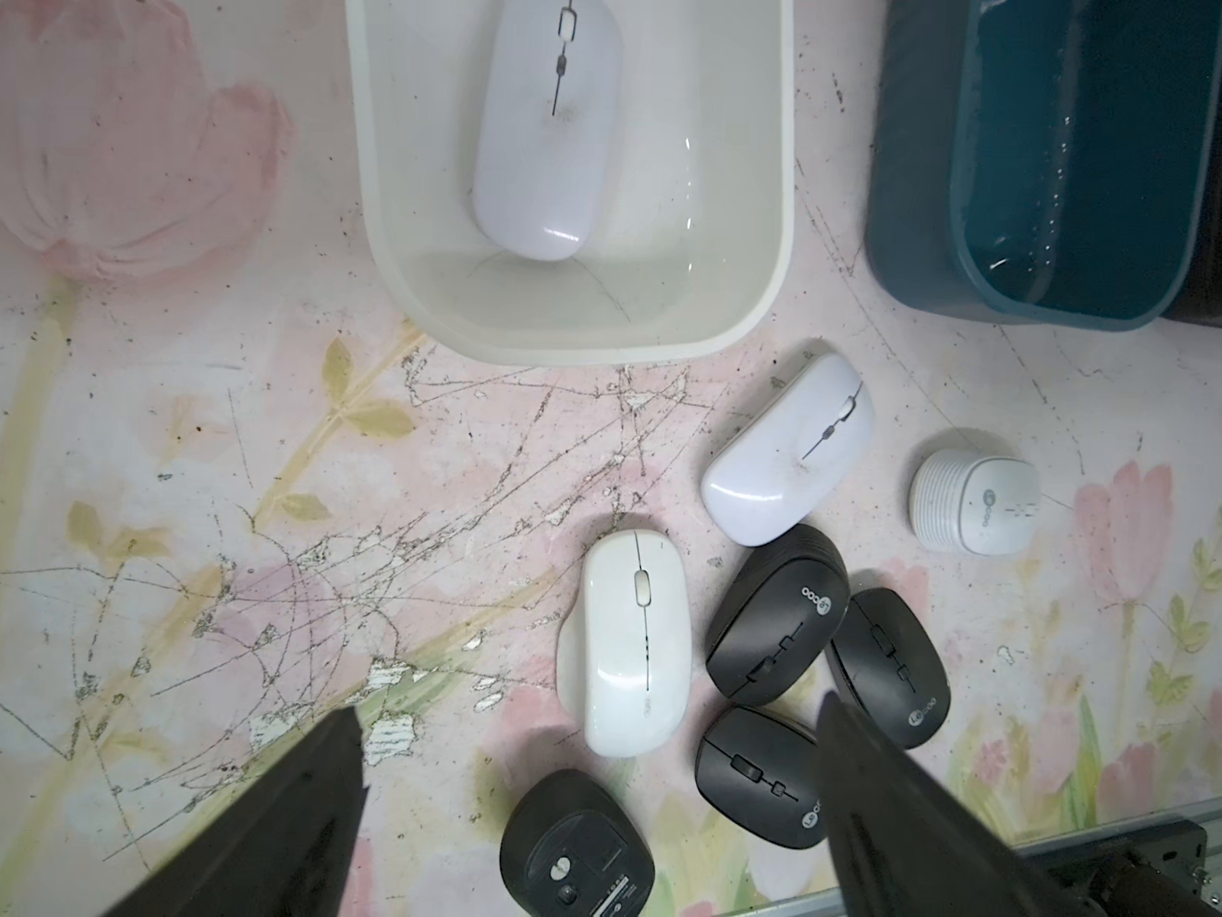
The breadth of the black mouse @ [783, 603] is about 5.8 centimetres.
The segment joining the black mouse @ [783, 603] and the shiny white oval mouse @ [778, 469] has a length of 6.6 centimetres.
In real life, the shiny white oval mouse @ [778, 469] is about 10.7 centimetres long.
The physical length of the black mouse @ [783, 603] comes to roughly 9.7 centimetres.
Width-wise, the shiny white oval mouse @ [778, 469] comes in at 5.6 centimetres.
